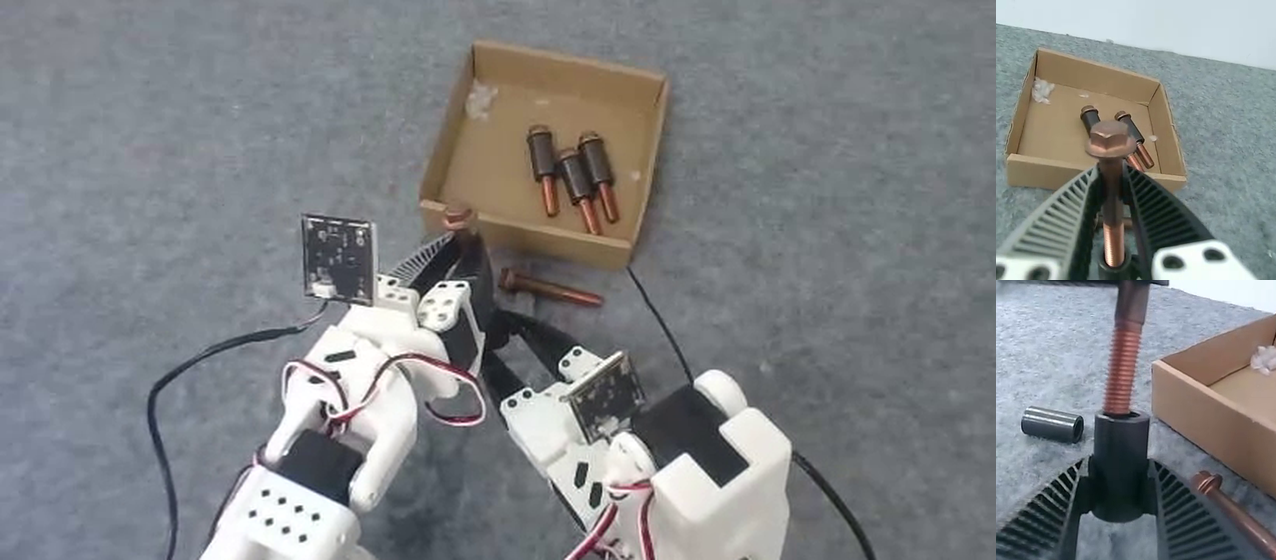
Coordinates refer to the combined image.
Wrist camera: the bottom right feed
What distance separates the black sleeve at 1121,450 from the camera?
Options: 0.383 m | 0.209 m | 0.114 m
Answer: 0.114 m
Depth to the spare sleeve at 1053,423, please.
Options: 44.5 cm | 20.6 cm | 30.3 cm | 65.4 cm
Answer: 20.6 cm
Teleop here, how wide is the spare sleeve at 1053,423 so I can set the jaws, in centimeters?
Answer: 1.6 cm
